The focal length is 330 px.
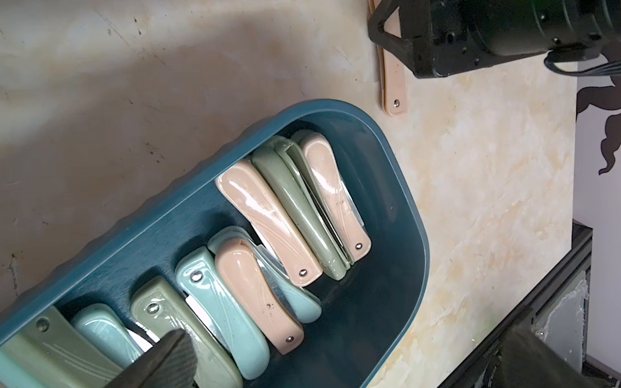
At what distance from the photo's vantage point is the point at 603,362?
63.7 cm

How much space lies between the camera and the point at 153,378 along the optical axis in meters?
0.09

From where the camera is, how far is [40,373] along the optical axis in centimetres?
16.2

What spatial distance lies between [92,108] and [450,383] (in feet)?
1.43

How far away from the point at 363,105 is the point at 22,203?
0.660 feet

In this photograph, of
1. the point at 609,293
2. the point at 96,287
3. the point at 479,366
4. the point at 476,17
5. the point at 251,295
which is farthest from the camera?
the point at 609,293

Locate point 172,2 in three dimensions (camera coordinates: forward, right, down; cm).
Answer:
(17.3, -7.1, -9.4)

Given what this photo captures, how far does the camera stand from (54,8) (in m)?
0.15

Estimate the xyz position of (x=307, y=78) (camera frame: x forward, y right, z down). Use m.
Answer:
(0.219, -0.001, -0.074)

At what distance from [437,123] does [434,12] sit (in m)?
0.16

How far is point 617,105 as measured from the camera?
477mm

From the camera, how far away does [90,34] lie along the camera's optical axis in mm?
161

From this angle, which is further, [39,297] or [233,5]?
[233,5]

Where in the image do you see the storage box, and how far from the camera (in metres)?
[384,304], 0.244 metres

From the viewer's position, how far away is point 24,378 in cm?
15.9

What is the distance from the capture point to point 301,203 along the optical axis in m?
0.20

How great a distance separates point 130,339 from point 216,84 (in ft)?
0.44

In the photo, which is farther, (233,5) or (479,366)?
(479,366)
